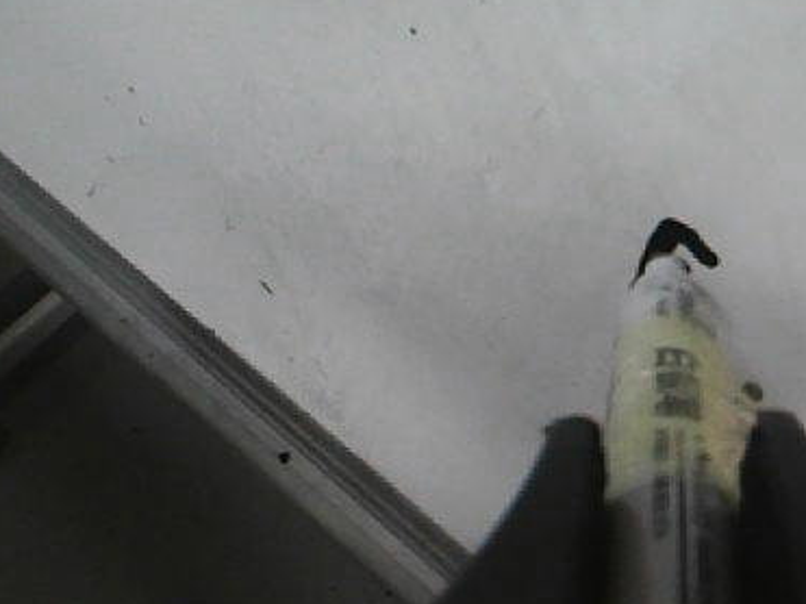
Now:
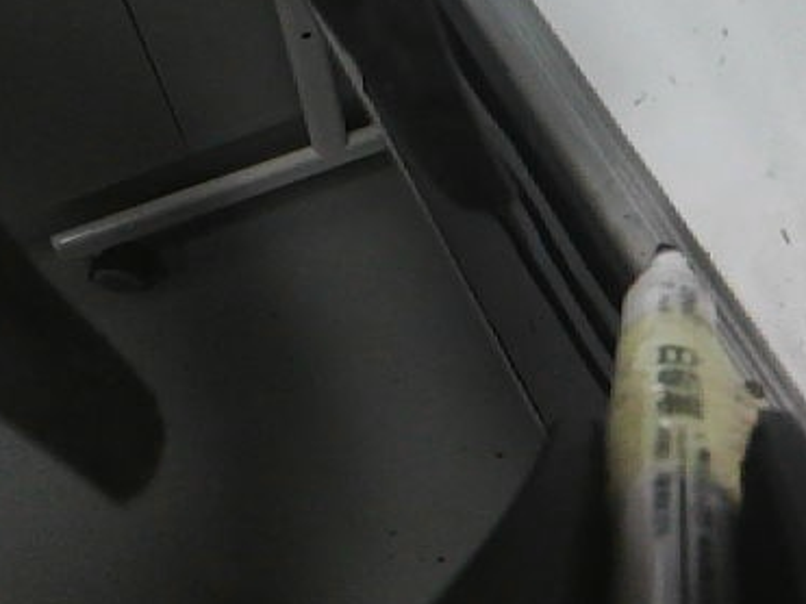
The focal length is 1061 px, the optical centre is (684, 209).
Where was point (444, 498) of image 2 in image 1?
hidden
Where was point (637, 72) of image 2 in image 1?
[78, 161]
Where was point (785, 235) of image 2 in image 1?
[265, 287]
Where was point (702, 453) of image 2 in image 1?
moved
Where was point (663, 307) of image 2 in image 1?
moved
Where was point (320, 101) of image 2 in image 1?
hidden
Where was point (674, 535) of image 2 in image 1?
moved
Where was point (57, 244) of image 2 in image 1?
out of view
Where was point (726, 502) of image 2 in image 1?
on the gripper
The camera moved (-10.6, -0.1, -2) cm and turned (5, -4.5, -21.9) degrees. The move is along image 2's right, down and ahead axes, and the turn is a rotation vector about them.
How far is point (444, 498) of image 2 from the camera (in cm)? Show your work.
Match in image 1: hidden, so can't triangulate
Depth ≈ 111.0 cm
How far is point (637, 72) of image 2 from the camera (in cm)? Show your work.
Match in image 1: (78, 161)
Lens distortion: small
Corrected for the turn = (78, 161) rotated by (-5, 4.5, 21.9) degrees = (228, 55)
Shift in x = 228 − 637 = -409 px
Pixels from centre = 228 − 684 = -456 px
Depth = (focal length × move right − pixels from centre × move ahead) ÷ shift = (1061 × (-10.6) − (-456) × (-2)) ÷ (-409) = (-11246.6 − 912) ÷ (-409) = -12158.6 ÷ (-409) = 29.7 cm
